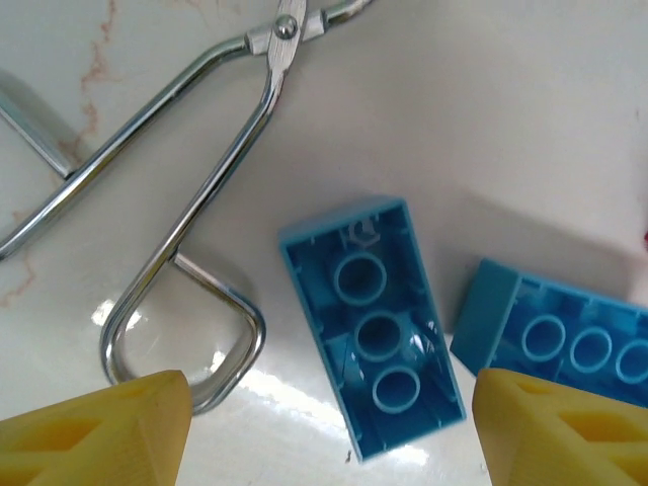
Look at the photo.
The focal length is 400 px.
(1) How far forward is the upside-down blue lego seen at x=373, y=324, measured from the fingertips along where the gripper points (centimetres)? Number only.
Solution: 1.5
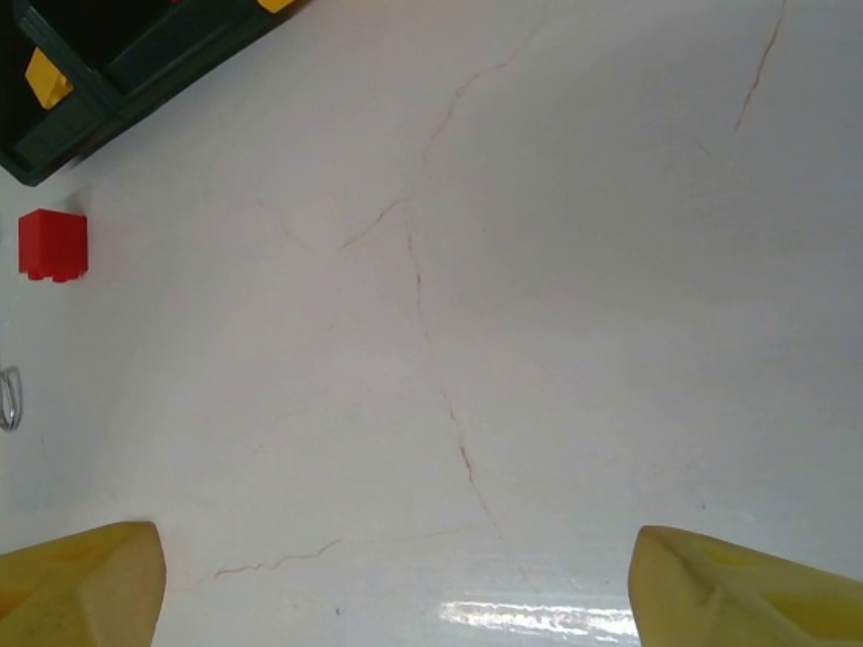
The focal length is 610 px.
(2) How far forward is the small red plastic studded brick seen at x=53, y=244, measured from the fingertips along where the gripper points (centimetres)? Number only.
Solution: 31.1
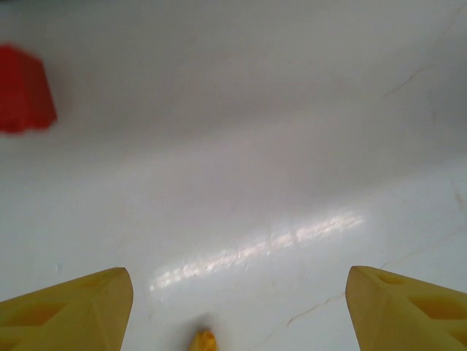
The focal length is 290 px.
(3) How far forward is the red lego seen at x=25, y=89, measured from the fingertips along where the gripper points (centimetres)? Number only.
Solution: 9.0
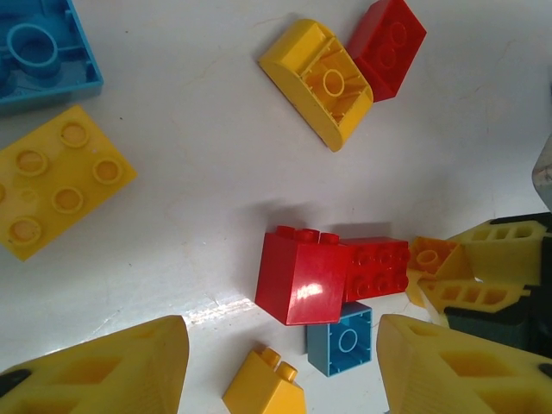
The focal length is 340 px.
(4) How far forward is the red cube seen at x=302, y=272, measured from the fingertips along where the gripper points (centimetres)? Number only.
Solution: 5.7
